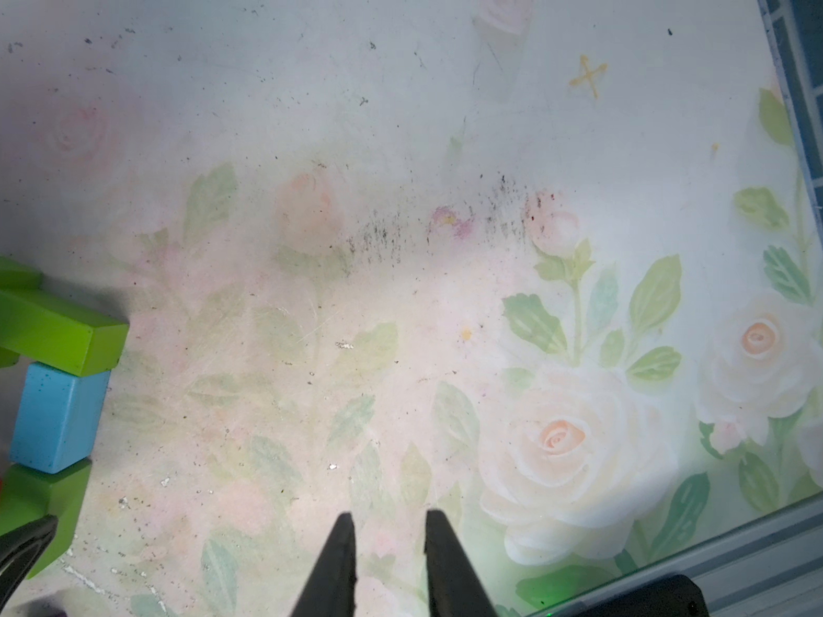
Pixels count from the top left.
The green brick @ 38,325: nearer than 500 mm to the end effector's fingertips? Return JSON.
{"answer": true}
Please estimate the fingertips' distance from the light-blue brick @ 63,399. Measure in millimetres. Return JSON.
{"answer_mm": 222}
